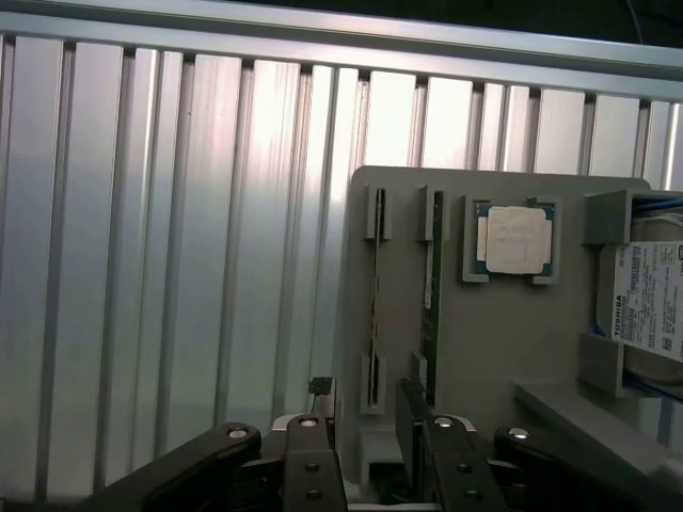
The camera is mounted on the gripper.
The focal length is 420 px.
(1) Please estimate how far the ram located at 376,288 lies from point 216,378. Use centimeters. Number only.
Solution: 12.5
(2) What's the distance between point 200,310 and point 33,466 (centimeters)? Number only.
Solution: 15.6
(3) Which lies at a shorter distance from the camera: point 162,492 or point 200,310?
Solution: point 162,492
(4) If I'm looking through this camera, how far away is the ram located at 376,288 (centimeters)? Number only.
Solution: 27.7
